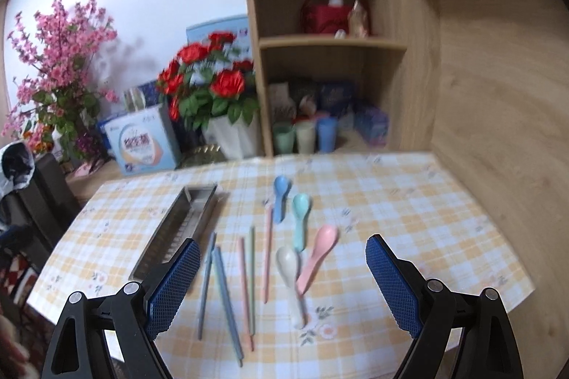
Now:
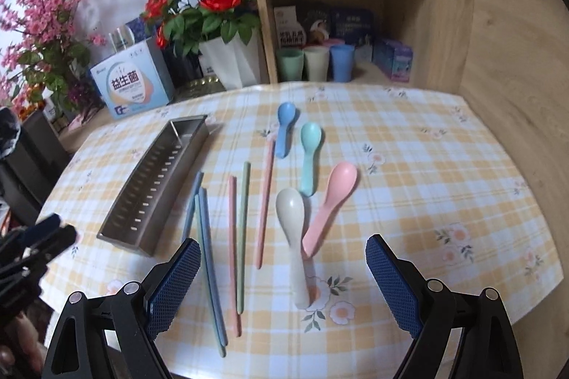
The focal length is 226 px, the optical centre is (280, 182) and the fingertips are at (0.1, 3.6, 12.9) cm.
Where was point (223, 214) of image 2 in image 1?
[235, 265]
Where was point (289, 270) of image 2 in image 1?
[288, 303]
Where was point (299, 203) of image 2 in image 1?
[293, 256]
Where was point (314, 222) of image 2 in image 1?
[305, 269]
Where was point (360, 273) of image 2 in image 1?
[340, 303]
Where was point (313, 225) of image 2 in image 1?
[304, 272]
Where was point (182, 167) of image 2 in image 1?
[199, 228]
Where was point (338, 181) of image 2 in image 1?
[322, 239]
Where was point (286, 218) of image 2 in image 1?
[284, 267]
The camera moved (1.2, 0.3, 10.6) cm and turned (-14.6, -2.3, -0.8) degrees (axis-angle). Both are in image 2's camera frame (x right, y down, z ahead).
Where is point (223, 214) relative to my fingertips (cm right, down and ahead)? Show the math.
In image 1: (235, 265)
Lens distortion: too large to triangulate
Depth by eye ~ 29.9 cm
Right of the camera ~ -7.8 cm
Down from the camera ~ 4.5 cm
From the fingertips = (right, down, depth) - fingertips = (-7.8, 4.5, 29.9) - (0.1, 3.6, 12.9) = (-7.9, 0.9, 17.0) cm
Between the fingers? no
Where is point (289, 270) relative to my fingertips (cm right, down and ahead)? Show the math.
In image 1: (288, 303)
Lens distortion: too large to triangulate
Depth by eye ~ 23.9 cm
Right of the camera ~ 1.0 cm
Down from the camera ~ 9.9 cm
From the fingertips = (right, down, depth) - fingertips = (1.0, 9.9, 23.9) - (0.1, 3.6, 12.9) = (0.9, 6.3, 11.0) cm
Between the fingers? no
